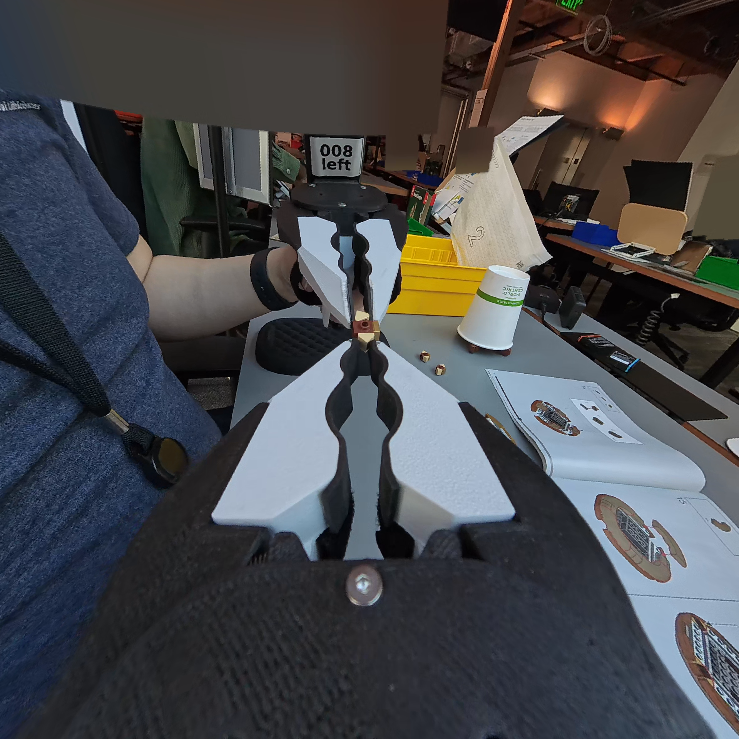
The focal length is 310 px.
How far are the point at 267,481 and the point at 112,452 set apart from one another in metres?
0.16

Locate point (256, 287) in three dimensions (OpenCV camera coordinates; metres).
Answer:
(-0.114, -0.083, 0.314)

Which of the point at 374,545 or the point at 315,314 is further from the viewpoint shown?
the point at 315,314

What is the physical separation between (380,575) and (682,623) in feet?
1.04

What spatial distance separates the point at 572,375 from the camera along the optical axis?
495mm

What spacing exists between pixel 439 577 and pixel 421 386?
0.193 ft

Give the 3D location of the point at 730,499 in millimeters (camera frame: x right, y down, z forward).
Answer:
(381, 137, 327)

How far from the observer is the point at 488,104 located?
4.48 metres

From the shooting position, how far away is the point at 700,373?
7.511 ft

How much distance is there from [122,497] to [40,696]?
0.265 feet

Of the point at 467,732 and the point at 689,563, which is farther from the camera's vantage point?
the point at 689,563

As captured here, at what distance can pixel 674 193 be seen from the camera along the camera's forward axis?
5.058ft

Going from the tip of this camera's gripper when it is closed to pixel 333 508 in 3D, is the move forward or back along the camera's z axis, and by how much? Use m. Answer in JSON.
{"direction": "back", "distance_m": 0.080}

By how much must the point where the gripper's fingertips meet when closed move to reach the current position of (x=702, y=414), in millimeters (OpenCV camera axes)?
(493, 80, 305)

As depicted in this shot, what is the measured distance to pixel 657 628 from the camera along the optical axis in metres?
0.22

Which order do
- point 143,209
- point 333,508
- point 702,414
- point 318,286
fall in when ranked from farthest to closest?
point 143,209 > point 702,414 > point 318,286 > point 333,508

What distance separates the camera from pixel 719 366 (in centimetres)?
156.6

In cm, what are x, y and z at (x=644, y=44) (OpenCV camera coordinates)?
(397.9, -470.9, 448.6)

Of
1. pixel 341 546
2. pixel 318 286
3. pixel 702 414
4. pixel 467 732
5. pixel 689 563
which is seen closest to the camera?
pixel 467 732

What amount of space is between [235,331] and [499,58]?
5.65 meters

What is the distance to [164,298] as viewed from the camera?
0.32 metres

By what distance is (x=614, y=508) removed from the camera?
293 millimetres

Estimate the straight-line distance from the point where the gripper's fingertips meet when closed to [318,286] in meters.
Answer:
0.05

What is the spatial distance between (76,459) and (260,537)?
0.16 meters

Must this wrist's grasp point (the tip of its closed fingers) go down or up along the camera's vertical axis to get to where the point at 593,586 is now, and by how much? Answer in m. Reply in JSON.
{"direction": "down", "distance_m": 0.050}

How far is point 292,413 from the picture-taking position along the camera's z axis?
0.09 m
